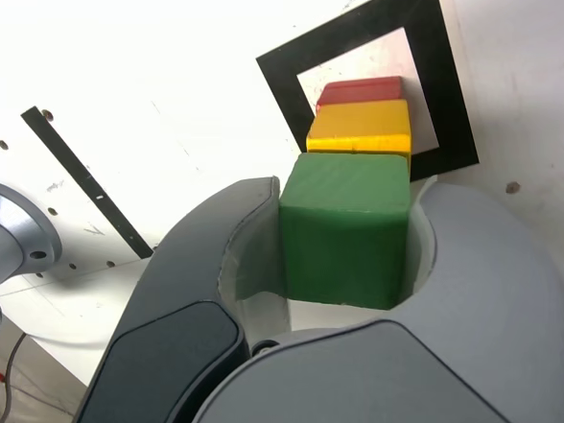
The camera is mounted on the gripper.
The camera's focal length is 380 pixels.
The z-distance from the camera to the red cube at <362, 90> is 19.3 cm.
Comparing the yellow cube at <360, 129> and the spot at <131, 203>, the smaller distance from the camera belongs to the yellow cube at <360, 129>.
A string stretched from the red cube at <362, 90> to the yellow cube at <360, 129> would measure 5.1 cm.
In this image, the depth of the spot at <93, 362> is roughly 49.3 cm.
